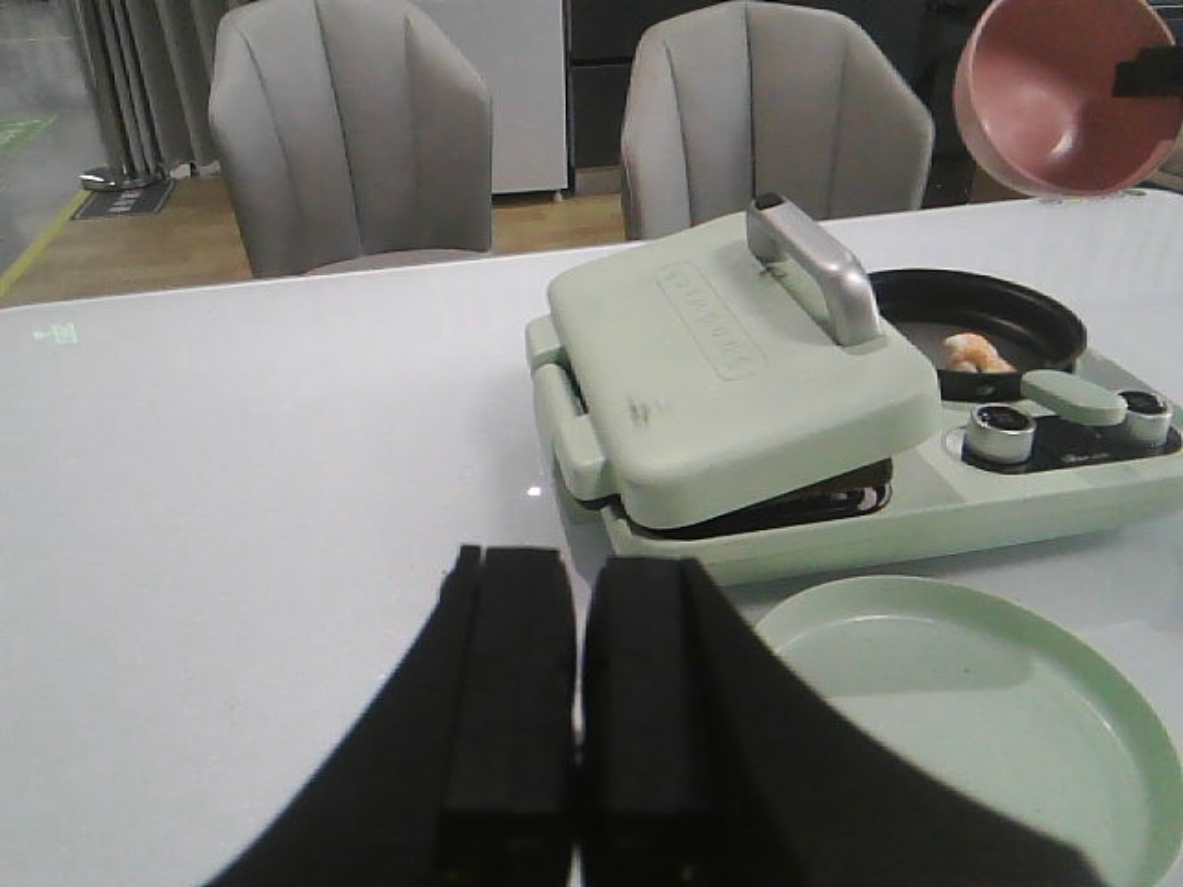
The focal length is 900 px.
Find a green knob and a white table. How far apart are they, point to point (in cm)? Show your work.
Green knob: at (1058, 392), depth: about 48.1 cm
White table: at (243, 479), depth: about 59.6 cm
Gap in the image plane: about 47.7 cm
Depth gap = 59.6 - 48.1 = 11.5 cm
Distance = sqrt(gap in the image plane^2 + depth gap^2) = sqrt(47.7^2 + 11.5^2) = 49.1 cm
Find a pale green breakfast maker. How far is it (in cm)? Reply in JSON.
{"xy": [832, 433], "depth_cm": 42.5}
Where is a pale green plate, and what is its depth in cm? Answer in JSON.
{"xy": [962, 712], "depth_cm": 41.5}
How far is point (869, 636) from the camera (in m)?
0.454
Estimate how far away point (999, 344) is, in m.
0.622
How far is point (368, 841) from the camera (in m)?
0.062
